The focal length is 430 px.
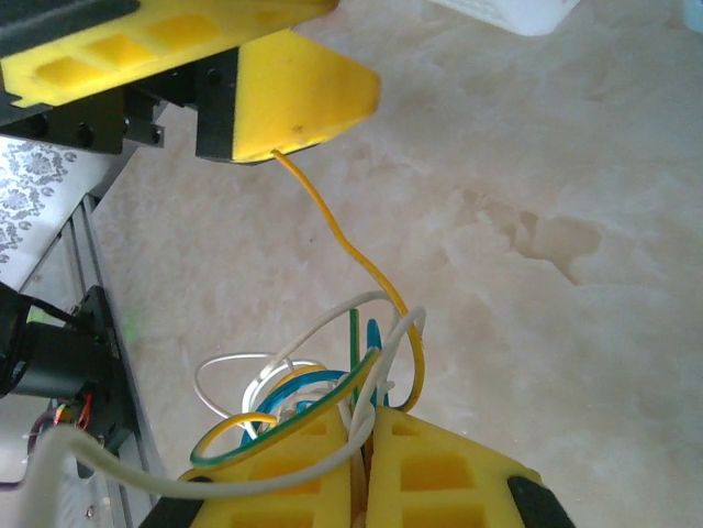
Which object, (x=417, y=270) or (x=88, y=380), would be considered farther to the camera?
(x=88, y=380)

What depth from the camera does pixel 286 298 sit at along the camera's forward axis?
0.959 ft

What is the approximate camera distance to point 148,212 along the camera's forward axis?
47.0 cm

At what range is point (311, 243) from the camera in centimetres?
29.7

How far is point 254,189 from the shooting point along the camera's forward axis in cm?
36.2

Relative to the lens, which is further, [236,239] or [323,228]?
[236,239]

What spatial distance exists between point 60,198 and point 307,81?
0.59m

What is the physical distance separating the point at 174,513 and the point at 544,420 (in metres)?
0.16

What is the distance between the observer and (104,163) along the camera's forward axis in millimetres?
611

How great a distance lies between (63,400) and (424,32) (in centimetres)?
45.3

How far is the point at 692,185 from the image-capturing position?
0.17 m

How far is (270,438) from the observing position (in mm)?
75

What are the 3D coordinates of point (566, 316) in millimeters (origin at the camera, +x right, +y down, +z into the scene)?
(92, 20, 185)

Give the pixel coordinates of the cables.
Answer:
[331, 375]

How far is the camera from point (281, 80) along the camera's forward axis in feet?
0.54

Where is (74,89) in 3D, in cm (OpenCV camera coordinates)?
(-5.1, -3.3, 7.9)

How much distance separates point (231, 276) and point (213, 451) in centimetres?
12.7

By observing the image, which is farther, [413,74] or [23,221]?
[23,221]
